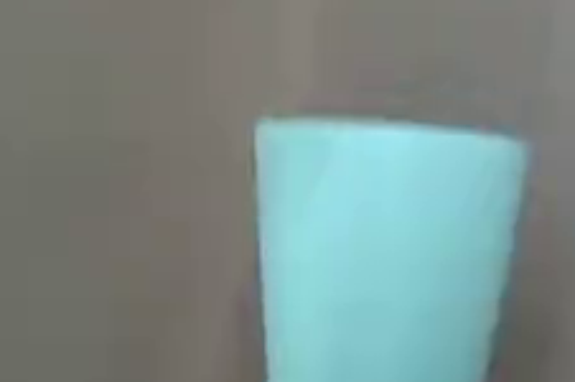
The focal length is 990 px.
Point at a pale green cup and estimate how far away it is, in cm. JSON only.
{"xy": [385, 220], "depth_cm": 24.0}
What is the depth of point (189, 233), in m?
0.317
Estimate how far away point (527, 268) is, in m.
0.300
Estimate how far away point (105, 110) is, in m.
0.323
